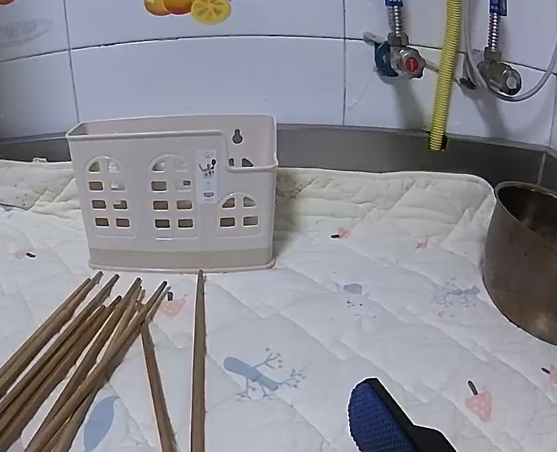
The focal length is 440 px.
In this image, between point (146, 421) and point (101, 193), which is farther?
point (101, 193)

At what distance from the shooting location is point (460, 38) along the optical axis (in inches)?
18.65

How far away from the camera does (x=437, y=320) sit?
0.371 metres

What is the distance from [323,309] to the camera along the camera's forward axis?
38.0cm

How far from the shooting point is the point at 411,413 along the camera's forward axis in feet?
0.903

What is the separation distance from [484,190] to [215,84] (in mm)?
365

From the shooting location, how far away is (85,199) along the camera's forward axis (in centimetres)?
38.9

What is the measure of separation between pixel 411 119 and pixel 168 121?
0.990 ft

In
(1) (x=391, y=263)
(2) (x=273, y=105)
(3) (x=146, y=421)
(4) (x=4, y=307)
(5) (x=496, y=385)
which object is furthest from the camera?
(2) (x=273, y=105)

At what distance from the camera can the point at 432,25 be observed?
1.568 ft

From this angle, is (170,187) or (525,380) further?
(170,187)

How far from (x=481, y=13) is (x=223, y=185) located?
390 mm

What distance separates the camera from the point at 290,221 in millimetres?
514

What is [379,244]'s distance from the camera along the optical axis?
1.616 feet

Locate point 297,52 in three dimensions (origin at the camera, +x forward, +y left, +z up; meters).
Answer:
(0.487, -0.030, 0.201)

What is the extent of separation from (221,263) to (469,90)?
15.26 inches

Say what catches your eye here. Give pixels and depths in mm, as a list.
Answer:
- chopsticks (91, 382): 272 mm
- holder (176, 194): 387 mm
- cloth (382, 332): 355 mm

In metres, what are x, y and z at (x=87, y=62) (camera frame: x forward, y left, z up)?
(0.467, 0.219, 0.203)
